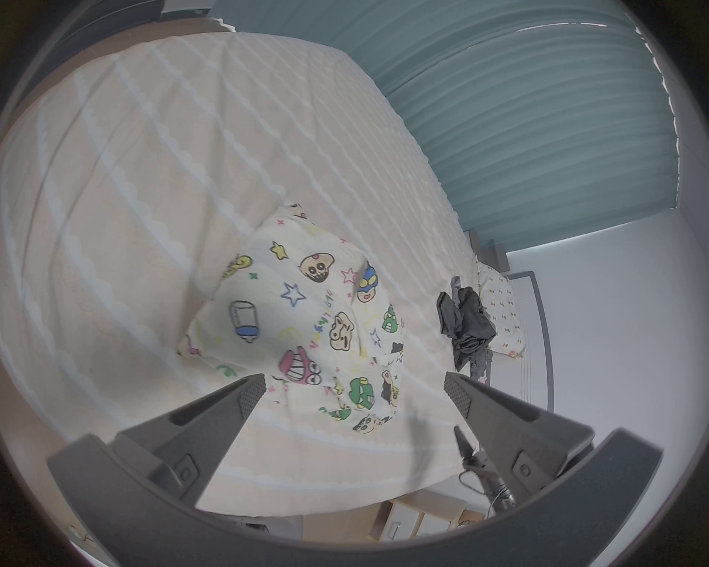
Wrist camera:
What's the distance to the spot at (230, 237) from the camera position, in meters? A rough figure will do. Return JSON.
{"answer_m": 0.19}

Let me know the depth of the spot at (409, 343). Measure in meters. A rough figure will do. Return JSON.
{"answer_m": 0.40}

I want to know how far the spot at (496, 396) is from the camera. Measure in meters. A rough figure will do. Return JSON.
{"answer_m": 0.06}

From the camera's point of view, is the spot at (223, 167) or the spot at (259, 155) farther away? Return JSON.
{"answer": "spot at (259, 155)"}

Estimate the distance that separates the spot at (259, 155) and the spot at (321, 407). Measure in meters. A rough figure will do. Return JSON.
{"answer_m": 0.35}

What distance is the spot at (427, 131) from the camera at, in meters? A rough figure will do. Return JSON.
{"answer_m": 1.02}

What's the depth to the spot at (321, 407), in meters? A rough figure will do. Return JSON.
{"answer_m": 0.20}

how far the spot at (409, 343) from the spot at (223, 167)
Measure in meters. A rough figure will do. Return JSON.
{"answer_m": 0.45}

